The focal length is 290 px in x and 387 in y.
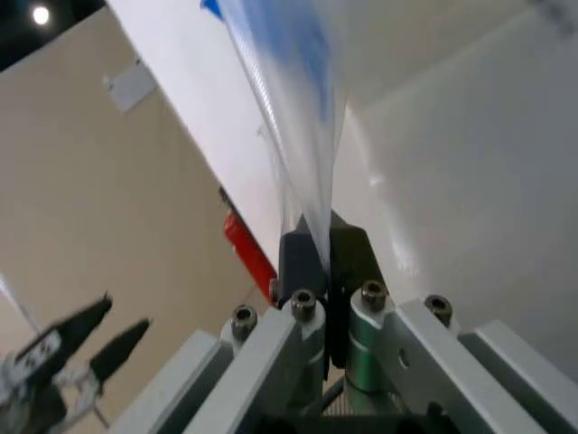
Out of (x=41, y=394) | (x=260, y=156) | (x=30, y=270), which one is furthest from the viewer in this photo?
(x=30, y=270)

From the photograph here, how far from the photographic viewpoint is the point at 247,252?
1.00 m

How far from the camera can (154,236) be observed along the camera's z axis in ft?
6.75

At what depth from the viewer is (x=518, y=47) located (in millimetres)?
224

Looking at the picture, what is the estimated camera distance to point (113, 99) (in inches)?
79.81

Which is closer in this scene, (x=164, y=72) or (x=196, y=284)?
(x=164, y=72)

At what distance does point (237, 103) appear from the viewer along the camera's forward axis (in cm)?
65.4

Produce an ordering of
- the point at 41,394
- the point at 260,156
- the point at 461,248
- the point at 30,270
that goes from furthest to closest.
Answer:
the point at 30,270, the point at 260,156, the point at 461,248, the point at 41,394

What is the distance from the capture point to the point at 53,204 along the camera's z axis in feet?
6.09

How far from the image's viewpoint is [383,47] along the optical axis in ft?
0.96

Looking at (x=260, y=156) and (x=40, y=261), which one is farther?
(x=40, y=261)

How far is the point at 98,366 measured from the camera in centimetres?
29.3

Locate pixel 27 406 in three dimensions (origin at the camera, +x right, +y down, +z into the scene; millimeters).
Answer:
(-191, 103, 214)

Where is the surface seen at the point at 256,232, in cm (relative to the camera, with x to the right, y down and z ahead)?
(-9.4, 3.3, 93.2)

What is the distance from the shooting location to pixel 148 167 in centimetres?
207.5

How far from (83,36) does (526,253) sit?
100.54 inches

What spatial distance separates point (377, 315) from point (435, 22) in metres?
0.24

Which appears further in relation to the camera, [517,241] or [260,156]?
[260,156]

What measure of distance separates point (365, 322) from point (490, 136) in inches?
9.72

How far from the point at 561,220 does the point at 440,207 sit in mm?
98

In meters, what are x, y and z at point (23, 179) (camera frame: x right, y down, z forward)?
(-1.642, -0.184, 1.813)

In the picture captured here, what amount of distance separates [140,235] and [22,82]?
1.01 metres

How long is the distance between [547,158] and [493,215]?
0.06 metres
